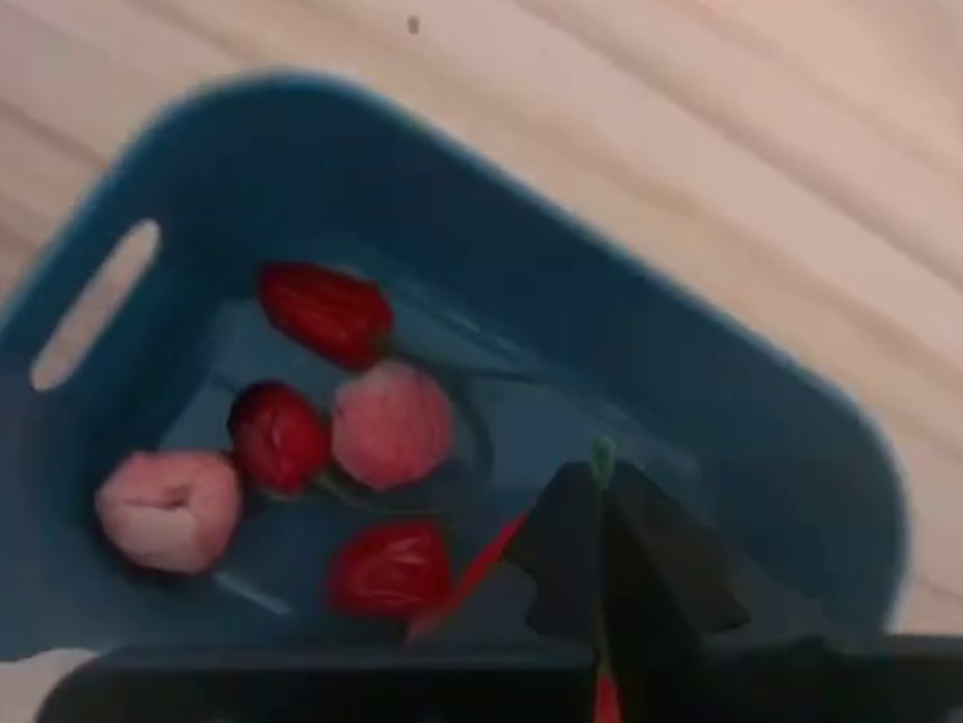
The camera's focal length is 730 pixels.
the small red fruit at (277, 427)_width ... 2.2 centimetres.
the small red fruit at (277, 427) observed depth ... 14.9 centimetres.
